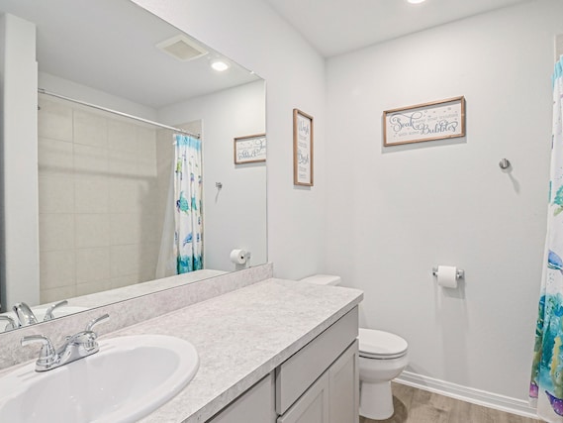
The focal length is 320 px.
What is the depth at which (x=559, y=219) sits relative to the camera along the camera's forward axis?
5.53 feet

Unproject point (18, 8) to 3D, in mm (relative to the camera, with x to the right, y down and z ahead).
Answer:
(-729, -561, 857)

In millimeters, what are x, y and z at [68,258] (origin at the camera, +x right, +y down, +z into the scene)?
(-664, 145, 972)

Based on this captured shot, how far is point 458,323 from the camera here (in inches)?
84.5

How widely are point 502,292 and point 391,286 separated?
2.16ft

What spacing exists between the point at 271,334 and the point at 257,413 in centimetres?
23

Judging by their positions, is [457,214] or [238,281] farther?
[457,214]

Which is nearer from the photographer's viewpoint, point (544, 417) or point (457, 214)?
point (544, 417)

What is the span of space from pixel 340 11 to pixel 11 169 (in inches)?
78.0

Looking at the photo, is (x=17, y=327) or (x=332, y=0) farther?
(x=332, y=0)

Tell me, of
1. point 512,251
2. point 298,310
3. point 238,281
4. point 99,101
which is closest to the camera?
point 99,101

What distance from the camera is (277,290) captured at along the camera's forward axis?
1.61 meters

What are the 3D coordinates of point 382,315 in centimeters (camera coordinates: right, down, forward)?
(75, 77, 241)

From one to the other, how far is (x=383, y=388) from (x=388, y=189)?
1.31 m

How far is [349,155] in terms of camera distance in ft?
8.32

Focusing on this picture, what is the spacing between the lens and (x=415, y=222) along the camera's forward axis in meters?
2.29

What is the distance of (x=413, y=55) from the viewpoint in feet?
7.50

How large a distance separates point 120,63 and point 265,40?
1.04 m

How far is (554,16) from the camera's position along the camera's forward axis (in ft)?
6.21

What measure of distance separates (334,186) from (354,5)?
1.23 metres

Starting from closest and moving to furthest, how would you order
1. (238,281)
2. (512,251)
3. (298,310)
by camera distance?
(298,310), (238,281), (512,251)

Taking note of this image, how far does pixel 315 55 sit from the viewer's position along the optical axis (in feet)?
8.15

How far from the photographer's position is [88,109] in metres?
1.03
